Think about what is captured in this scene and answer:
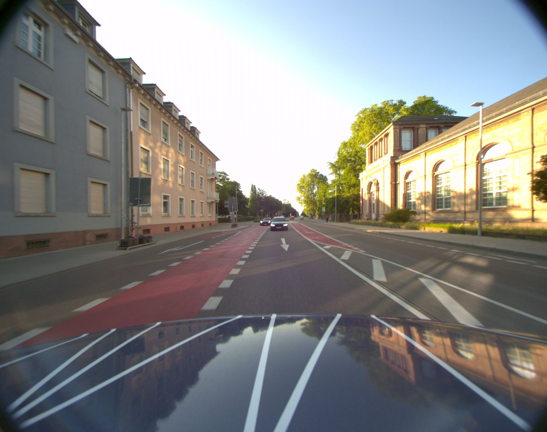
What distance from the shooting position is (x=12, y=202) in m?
7.53

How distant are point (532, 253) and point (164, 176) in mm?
23698

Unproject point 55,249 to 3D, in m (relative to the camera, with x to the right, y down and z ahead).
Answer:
(-10.26, 1.47, 9.00)

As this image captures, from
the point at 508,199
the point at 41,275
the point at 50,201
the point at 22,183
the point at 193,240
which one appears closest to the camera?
the point at 41,275

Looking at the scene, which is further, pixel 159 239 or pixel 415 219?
pixel 415 219

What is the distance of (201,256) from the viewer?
8450mm

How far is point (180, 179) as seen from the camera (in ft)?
68.6

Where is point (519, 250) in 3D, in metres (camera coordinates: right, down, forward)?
(10.93, 1.43, 8.57)

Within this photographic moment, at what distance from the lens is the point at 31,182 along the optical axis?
828cm

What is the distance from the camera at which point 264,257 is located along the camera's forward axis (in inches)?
311

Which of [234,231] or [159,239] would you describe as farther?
[234,231]

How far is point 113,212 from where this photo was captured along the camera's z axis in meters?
12.2

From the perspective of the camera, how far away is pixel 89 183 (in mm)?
10661

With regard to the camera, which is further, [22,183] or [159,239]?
[159,239]

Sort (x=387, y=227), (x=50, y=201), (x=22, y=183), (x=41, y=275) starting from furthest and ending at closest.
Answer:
(x=387, y=227) > (x=50, y=201) > (x=22, y=183) > (x=41, y=275)

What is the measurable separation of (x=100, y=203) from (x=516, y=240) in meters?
24.1

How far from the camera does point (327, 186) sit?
57.8 meters

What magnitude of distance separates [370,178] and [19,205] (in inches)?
1657

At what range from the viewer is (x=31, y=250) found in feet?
26.8

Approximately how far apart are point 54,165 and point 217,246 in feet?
27.3

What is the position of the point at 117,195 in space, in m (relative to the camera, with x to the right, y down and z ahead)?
(-10.21, -1.48, 12.49)

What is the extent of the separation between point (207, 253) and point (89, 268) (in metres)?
4.15

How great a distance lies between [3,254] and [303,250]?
11745mm
